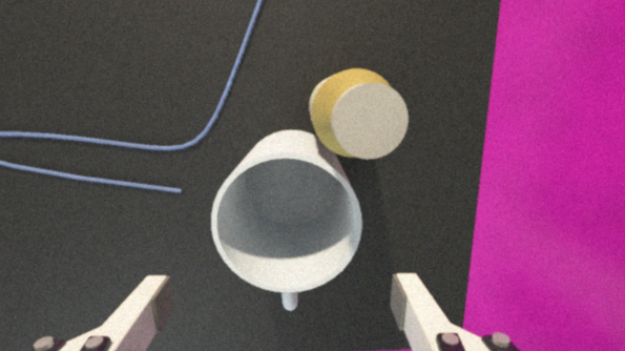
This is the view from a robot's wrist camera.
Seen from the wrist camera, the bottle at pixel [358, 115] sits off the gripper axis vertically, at 7.1 centimeters up.
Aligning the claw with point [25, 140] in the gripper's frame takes 21.9 centimeters to the left and 3.8 centimeters up.
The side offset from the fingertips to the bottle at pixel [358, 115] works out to 3.1 centimeters to the right.
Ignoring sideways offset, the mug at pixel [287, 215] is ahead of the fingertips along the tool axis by 15.2 centimeters.
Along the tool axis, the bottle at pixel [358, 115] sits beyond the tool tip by 1.7 centimeters.
